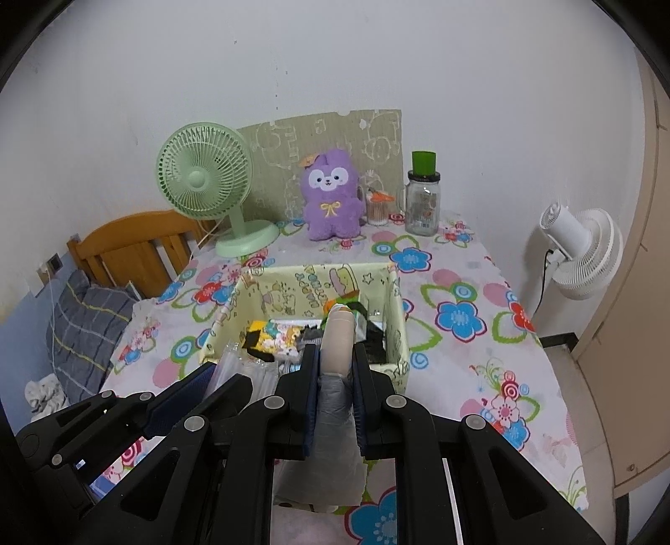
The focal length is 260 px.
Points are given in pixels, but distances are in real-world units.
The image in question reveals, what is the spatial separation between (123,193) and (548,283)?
4.675 feet

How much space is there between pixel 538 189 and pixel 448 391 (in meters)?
0.70

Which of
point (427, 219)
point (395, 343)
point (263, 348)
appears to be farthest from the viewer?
point (427, 219)

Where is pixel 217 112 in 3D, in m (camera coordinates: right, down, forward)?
(-0.305, -0.463, 0.518)

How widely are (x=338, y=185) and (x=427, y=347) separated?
1.290ft

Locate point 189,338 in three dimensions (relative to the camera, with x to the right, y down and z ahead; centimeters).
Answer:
(-24.0, 8.5, 37.7)

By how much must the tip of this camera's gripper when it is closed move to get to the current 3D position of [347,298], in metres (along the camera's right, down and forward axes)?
(0.017, -0.023, 0.184)

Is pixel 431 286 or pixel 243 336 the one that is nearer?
pixel 243 336

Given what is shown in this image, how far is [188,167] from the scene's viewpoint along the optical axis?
39.9cm

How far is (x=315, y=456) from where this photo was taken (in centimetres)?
8.9

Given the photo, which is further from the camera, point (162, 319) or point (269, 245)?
point (269, 245)

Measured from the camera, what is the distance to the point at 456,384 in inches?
10.50

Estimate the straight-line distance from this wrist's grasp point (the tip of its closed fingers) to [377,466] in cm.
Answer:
16.7

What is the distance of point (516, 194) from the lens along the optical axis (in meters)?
0.58

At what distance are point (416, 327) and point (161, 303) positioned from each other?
50.1 centimetres

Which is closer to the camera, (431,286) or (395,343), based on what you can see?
(395,343)

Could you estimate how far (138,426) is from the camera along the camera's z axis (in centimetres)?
7.9

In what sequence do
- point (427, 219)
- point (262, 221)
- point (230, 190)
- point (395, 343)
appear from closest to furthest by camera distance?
point (395, 343) → point (230, 190) → point (427, 219) → point (262, 221)

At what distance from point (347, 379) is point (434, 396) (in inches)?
8.30

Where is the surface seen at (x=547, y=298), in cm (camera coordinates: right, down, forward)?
(90.0, 4.6, 80.8)

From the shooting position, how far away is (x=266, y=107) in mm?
516

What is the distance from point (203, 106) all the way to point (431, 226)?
0.67 metres

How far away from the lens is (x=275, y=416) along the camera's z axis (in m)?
0.07

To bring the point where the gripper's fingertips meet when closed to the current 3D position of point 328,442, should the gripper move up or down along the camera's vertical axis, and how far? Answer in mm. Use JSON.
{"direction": "down", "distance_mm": 26}

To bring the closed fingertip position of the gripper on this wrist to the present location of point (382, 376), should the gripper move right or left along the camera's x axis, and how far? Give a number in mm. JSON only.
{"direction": "right", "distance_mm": 18}

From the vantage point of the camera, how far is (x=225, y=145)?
399mm

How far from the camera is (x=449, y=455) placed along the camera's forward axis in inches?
2.48
